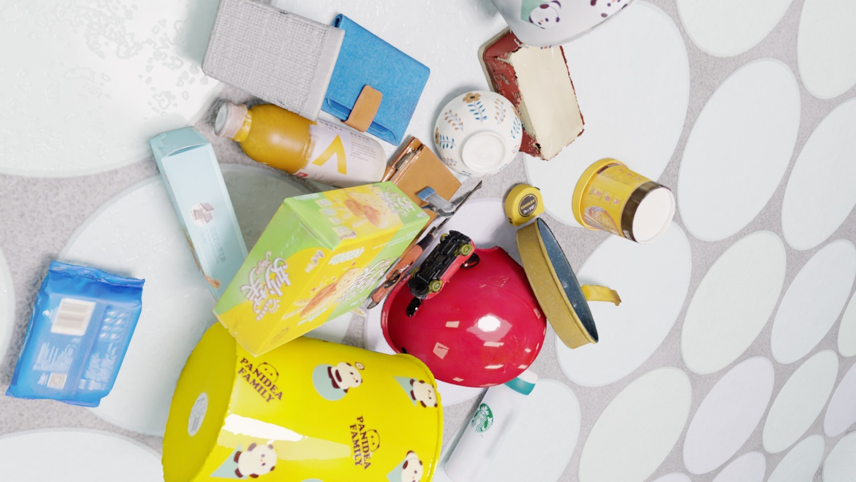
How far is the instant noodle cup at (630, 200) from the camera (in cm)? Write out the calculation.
Opposite edges: (577, 182), (668, 227)
True span ≈ 15.8 cm
Span in pixels = sqrt((668 - 577)^2 + (227 - 182)^2) = 102 px
Focal length ≈ 610 px
Depth = focal length * true span / span in pixels = 610 * 15.8 / 102 = 94.5 cm
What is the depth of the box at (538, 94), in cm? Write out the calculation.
Opposite edges: (506, 28), (565, 147)
True span ≈ 17.4 cm
Span in pixels = sqrt((565 - 506)^2 + (147 - 28)^2) = 133 px
Depth = focal length * true span / span in pixels = 610 * 17.4 / 133 = 79.8 cm
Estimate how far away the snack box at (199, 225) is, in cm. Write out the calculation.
Opposite edges: (158, 134), (220, 298)
True span ≈ 18.3 cm
Span in pixels = sqrt((220 - 158)^2 + (298 - 134)^2) = 175 px
Depth = focal length * true span / span in pixels = 610 * 18.3 / 175 = 63.8 cm
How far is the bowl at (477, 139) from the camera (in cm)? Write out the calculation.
Opposite edges: (432, 134), (522, 134)
True span ≈ 11.3 cm
Span in pixels = 522 - 432 = 90 px
Depth = focal length * true span / span in pixels = 610 * 11.3 / 90 = 76.6 cm
